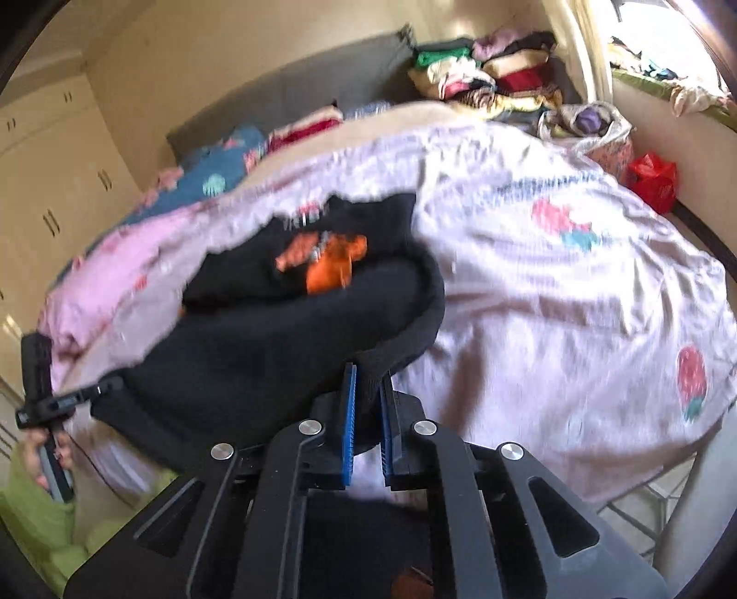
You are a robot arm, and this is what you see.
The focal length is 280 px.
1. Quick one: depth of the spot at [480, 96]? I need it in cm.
118.8
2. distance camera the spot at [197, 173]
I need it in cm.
101.7
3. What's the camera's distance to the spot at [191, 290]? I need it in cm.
40.7
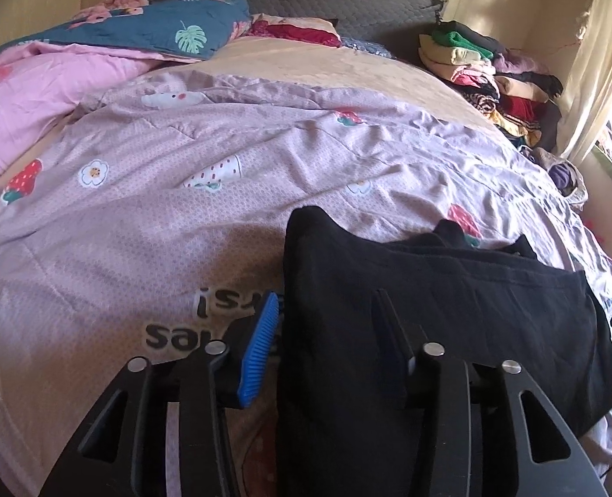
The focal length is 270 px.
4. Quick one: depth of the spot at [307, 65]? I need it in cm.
70.5
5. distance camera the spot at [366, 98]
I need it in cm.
41.2
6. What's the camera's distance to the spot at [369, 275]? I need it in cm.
18.3
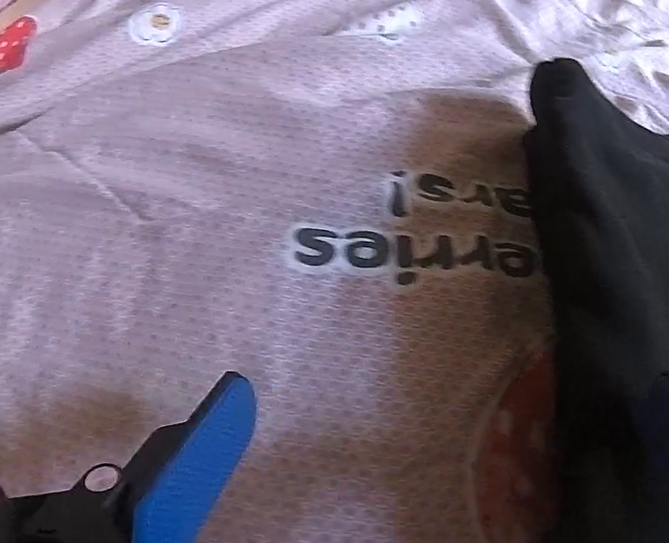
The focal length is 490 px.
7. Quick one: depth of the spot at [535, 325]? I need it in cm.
16.4
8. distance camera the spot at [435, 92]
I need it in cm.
22.7
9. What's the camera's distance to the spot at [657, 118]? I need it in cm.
23.1
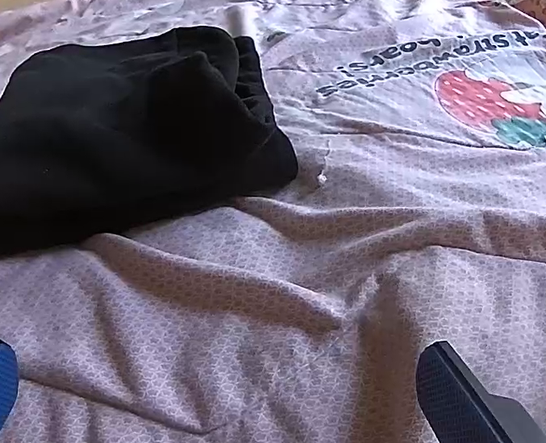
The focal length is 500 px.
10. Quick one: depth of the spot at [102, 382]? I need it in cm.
20.1
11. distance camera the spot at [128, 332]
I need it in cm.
22.0
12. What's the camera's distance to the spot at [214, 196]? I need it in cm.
27.6
